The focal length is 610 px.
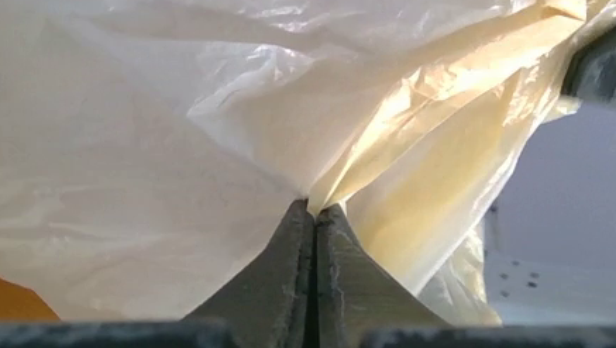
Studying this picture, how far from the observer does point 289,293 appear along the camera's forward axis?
89mm

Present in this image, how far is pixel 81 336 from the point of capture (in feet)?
0.113

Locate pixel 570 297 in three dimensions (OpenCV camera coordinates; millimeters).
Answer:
(239, 113, 552)

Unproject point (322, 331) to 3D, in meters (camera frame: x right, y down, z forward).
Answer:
(0.002, 0.019, 0.073)

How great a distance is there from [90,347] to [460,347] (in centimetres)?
2.0

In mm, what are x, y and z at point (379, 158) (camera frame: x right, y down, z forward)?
(19, -4, 155)

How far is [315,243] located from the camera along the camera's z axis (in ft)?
0.376

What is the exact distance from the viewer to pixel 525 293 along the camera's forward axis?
57.6 centimetres

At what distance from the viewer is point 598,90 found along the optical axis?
0.528 feet

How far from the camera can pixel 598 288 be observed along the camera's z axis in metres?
0.552

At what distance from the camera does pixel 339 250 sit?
107mm

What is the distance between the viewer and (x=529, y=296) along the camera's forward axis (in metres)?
0.569

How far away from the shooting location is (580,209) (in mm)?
835
